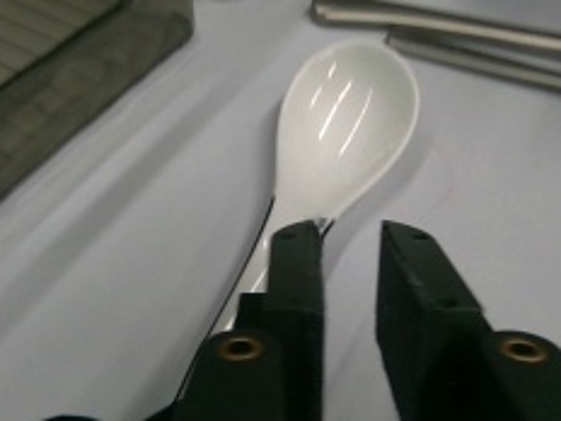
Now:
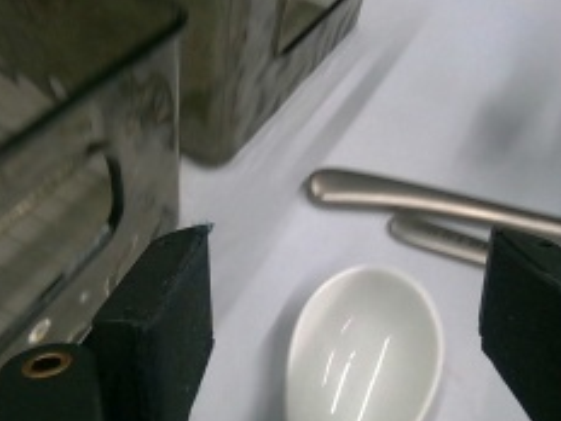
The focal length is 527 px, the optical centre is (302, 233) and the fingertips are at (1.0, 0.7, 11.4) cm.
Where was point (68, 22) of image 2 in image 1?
out of view
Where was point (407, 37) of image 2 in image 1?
out of view
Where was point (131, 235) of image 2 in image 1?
[148, 18]
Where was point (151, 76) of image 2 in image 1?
out of view
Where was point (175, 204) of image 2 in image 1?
[189, 18]
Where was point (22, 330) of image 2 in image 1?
[46, 61]
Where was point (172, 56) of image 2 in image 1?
out of view
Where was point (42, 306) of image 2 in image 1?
[61, 50]
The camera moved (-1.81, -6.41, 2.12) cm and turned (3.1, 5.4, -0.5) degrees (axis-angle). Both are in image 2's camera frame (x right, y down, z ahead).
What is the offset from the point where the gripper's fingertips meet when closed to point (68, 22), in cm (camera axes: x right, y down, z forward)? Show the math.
Same point in image 1: out of view, so can't triangulate
Depth by eye ~ 14.9 cm
Right of the camera = (x - centre x) * depth / focal length = (68 - 302) * 14.9 / 527 = -6.6 cm
Down from the camera = (y - centre y) * depth / focal length = (22 - 233) * 14.9 / 527 = -6.0 cm
Offset = (right, down, depth) - fingertips = (-6.6, -6.0, 14.9) - (1.0, 0.7, 11.4) = (-7.6, -6.7, 3.5) cm
Between the fingers? no
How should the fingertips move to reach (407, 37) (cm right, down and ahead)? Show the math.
Same point in image 1: out of view, so can't triangulate
Depth by eye ~ 29.1 cm
Right of the camera = (x - centre x) * depth / focal length = (407 - 302) * 29.1 / 527 = 5.8 cm
Down from the camera = (y - centre y) * depth / focal length = (37 - 233) * 29.1 / 527 = -10.8 cm
Offset = (right, down, depth) - fingertips = (5.8, -10.8, 29.1) - (1.0, 0.7, 11.4) = (4.8, -11.5, 17.7) cm
Between the fingers? no
